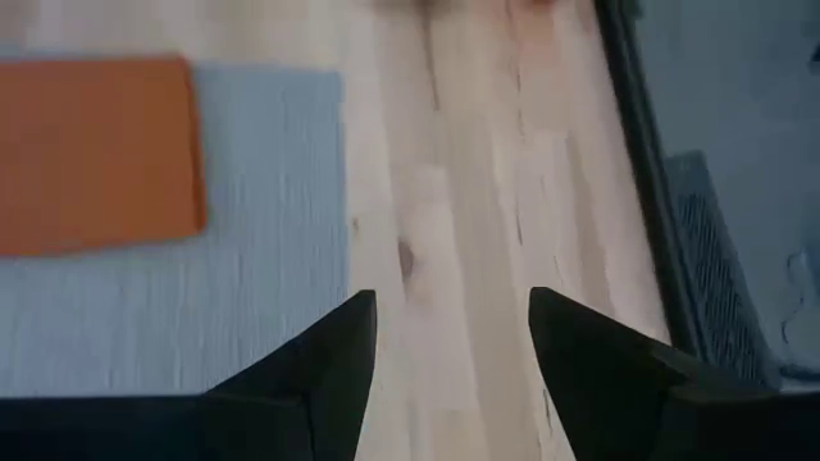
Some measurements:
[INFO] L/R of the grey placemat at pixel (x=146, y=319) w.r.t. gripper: Left.
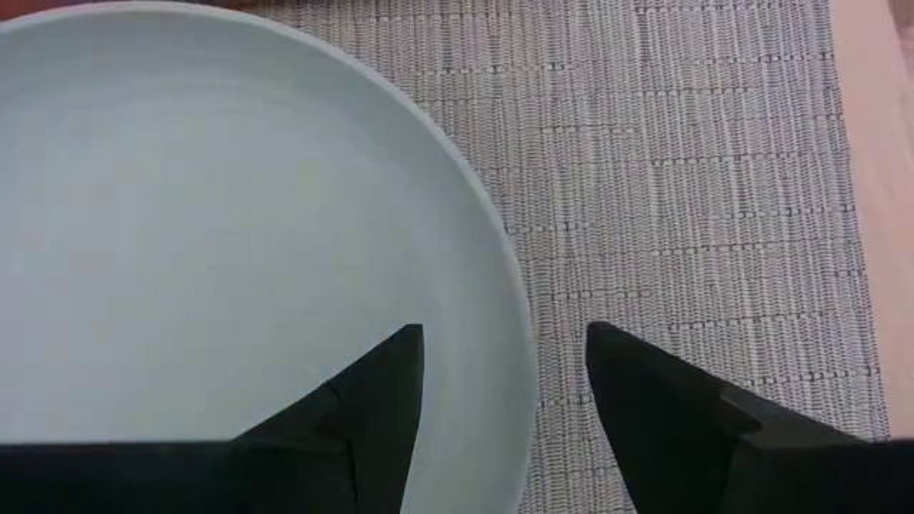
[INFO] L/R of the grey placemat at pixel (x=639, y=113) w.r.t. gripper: Right.
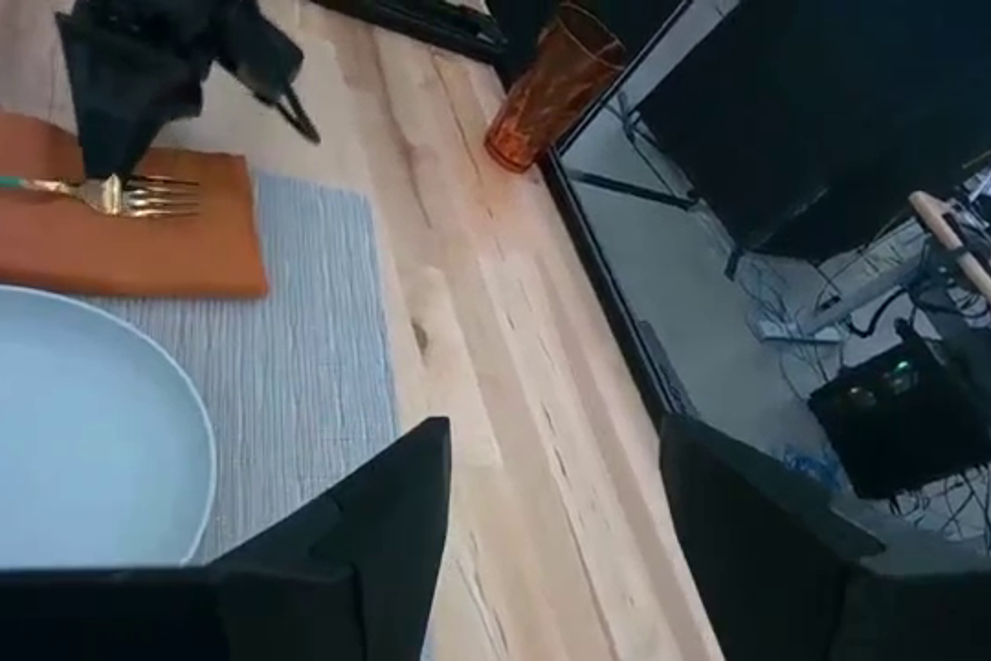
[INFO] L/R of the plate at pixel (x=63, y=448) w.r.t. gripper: Left.
